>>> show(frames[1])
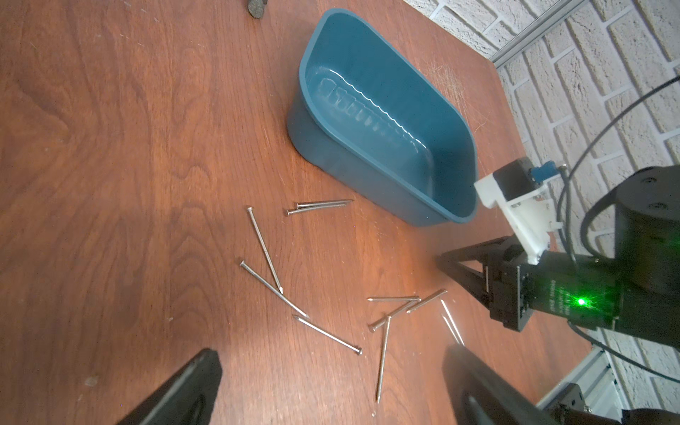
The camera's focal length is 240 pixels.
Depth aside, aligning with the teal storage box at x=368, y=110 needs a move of 1.8 in right and 2.5 in up.
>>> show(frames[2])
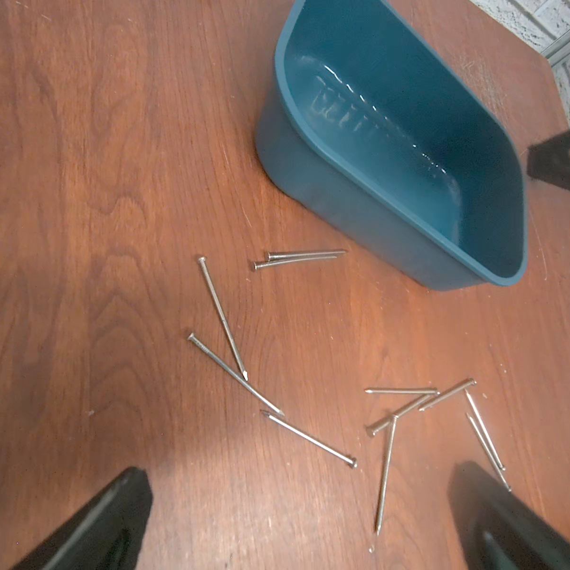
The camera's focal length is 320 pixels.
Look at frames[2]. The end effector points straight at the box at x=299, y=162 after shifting 0.1 in left and 2.5 in up.
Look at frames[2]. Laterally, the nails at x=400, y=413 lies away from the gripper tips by 2.9 in right.
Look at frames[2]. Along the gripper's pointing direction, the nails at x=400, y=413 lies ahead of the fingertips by 4.6 in.
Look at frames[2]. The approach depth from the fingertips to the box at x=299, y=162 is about 5.9 in.
